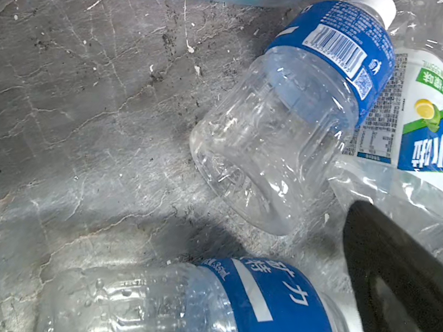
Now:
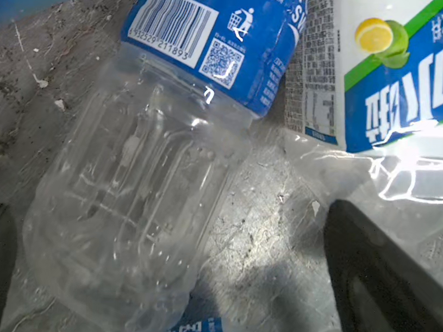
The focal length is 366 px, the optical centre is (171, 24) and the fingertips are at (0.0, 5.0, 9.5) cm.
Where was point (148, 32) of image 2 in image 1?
[323, 47]
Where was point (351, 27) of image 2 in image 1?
[413, 100]
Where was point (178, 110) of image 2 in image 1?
[332, 100]
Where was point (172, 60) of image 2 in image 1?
[339, 69]
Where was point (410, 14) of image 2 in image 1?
out of view
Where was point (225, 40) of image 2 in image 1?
[367, 72]
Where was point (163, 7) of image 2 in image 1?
[333, 37]
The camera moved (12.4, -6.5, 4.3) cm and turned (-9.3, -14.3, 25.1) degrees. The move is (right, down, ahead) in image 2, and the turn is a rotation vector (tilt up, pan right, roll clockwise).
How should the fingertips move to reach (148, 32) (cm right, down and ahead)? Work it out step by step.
Same point in image 1: (323, 47)
Lens distortion: small
Without the rotation = (323, 47) rotated by (9.3, 14.3, -25.1) degrees = (427, -113)
Disparity in x = 427 - 148 = 279 px
Pixels from centre = 427 - 171 = 256 px
Depth = (focal length * move right - pixels from centre * move ahead) / disparity = (366 * 12.4 - 256 * 4.3) / 279 = (4538.4 - 1100.8) / 279 = 3437.6 / 279 = 12.3 cm
Right of the camera = (x - centre x) * depth / focal length = (148 - 171) * 12.3 / 366 = -0.8 cm
Down from the camera = (y - centre y) * depth / focal length = (32 - 24) * 12.3 / 366 = 0.3 cm
Offset = (right, down, depth) - fingertips = (-0.8, 0.3, 12.3) - (0.0, 5.0, 9.5) = (-0.8, -4.7, 2.8) cm
Between the fingers? no
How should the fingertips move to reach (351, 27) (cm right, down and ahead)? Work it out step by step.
Same point in image 1: (413, 100)
Lens distortion: small
Without the rotation = (413, 100) rotated by (9.3, 14.3, -25.1) degrees = (572, -107)
Disparity in x = 572 - 351 = 221 px
Pixels from centre = 572 - 171 = 401 px
Depth = (focal length * move right - pixels from centre * move ahead) / disparity = (366 * 12.4 - 401 * 4.3) / 221 = (4538.4 - 1724.3) / 221 = 2814.1 / 221 = 12.7 cm
Right of the camera = (x - centre x) * depth / focal length = (351 - 171) * 12.7 / 366 = 6.2 cm
Down from the camera = (y - centre y) * depth / focal length = (27 - 24) * 12.7 / 366 = 0.1 cm
Offset = (right, down, depth) - fingertips = (6.2, 0.1, 12.7) - (0.0, 5.0, 9.5) = (6.2, -4.9, 3.2) cm
Between the fingers? no
